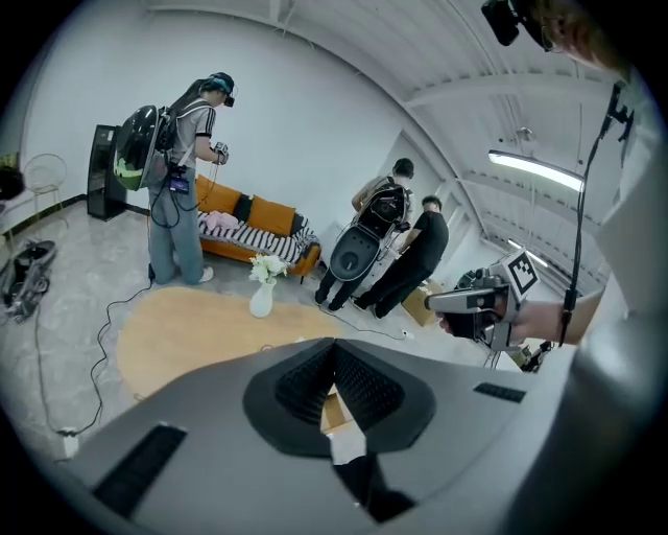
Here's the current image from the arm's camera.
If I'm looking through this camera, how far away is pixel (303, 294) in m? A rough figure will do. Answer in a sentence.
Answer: Looking through the camera, pixel (303, 294) is about 1.7 m away.
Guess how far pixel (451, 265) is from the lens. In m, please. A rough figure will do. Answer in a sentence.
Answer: Looking through the camera, pixel (451, 265) is about 4.4 m away.
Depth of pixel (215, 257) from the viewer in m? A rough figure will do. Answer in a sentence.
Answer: From the lens, pixel (215, 257) is about 1.4 m away.
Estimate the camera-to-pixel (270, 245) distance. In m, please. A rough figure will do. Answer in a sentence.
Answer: From where the picture was taken, pixel (270, 245) is about 1.5 m away.
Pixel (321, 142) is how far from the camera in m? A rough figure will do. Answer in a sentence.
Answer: Relative to the camera, pixel (321, 142) sits at a depth of 1.6 m.
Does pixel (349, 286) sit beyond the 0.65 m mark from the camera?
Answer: yes
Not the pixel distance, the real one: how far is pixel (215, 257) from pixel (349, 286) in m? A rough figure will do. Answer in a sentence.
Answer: In the real scene, pixel (215, 257) and pixel (349, 286) are separated by 1.4 m, point to point.
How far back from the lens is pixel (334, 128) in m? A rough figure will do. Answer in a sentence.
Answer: From the lens, pixel (334, 128) is about 1.6 m away.
